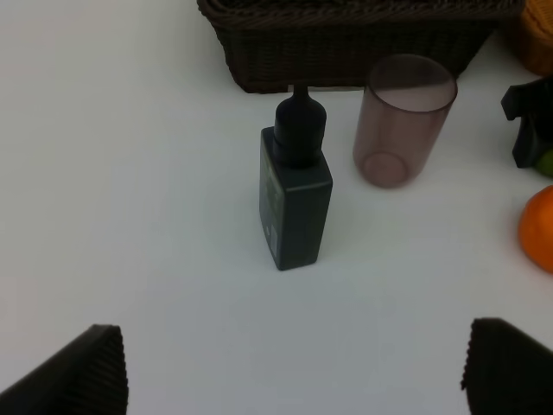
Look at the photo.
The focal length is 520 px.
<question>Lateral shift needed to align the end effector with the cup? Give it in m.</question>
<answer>Right: 0.088 meters</answer>
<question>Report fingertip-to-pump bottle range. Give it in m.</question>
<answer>~0.218 meters</answer>
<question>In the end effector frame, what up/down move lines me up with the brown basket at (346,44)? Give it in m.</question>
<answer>Up: 0.027 meters</answer>
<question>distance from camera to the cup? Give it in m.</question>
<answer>~0.390 meters</answer>
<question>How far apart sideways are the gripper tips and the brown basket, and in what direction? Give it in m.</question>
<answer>Right: 0.058 meters</answer>
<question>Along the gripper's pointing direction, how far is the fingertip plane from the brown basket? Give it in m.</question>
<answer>~0.395 meters</answer>
